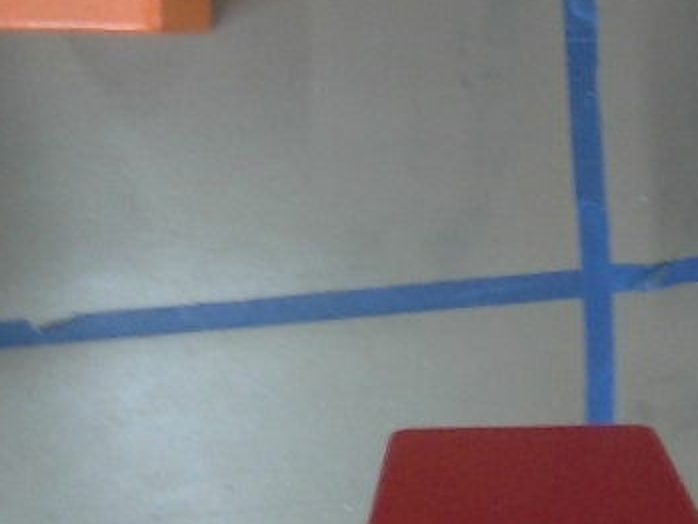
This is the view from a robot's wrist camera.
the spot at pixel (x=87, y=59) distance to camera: 30.5 centimeters.
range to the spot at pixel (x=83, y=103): 30.8 centimeters.
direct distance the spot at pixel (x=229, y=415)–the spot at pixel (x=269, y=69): 11.8 centimeters.
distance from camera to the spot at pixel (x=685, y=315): 29.6 centimeters.
